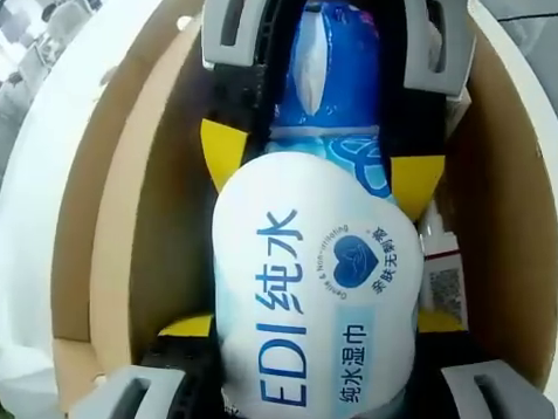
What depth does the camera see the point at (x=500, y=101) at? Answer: The point at (x=500, y=101) sits about 0.074 m away.
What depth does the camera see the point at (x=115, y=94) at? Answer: The point at (x=115, y=94) sits about 0.194 m away.
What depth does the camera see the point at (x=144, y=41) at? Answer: The point at (x=144, y=41) sits about 0.192 m away.
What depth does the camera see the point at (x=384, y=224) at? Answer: The point at (x=384, y=224) sits about 0.076 m away.
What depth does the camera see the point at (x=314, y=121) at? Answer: The point at (x=314, y=121) sits about 0.113 m away.
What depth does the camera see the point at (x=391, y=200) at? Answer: The point at (x=391, y=200) sits about 0.083 m away.
